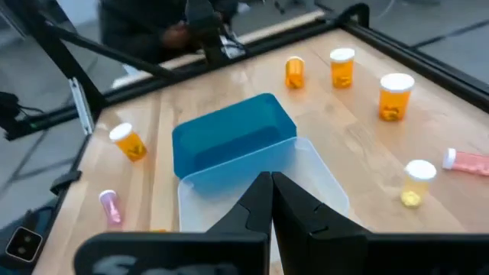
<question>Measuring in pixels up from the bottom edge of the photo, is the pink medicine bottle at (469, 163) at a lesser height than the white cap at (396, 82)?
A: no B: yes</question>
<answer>B</answer>
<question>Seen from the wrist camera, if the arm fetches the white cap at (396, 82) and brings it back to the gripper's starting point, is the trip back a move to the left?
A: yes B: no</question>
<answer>A</answer>
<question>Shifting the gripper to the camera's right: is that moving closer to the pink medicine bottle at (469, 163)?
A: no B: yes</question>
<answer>B</answer>
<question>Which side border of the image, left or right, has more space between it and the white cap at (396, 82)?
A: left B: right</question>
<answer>A</answer>
